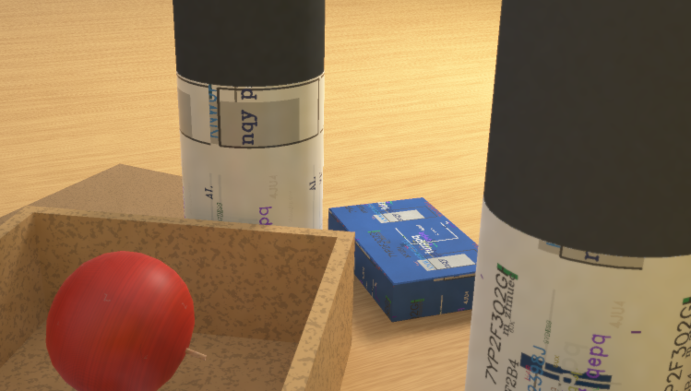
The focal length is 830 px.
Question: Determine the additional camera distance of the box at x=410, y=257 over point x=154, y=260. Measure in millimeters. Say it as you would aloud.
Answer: One hundred fifty-seven millimetres.

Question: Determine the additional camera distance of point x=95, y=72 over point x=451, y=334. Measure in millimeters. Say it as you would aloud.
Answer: Six hundred ten millimetres.

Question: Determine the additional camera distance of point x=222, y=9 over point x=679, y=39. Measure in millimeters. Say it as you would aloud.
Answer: Two hundred one millimetres.

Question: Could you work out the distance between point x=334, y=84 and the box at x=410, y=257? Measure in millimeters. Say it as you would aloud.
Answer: Five hundred seventy-seven millimetres.

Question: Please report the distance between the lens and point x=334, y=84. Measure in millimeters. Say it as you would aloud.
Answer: One thousand ninety-two millimetres.

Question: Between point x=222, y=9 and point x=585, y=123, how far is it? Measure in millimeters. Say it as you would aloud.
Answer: Two hundred forty-four millimetres.

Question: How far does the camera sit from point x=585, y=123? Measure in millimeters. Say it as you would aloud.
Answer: Two hundred fifty-five millimetres.

